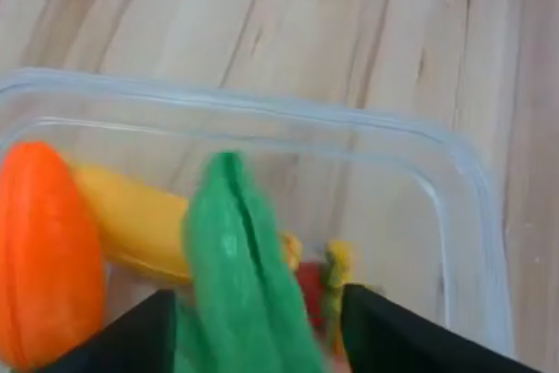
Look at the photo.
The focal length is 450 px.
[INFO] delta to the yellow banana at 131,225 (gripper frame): left: 4.0 cm, up: 0.3 cm, forward: 5.1 cm
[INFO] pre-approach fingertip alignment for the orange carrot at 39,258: left: 6.1 cm, up: 0.4 cm
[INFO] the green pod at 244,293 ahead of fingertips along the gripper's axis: 0.9 cm
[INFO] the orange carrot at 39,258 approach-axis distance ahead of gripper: 2.1 cm
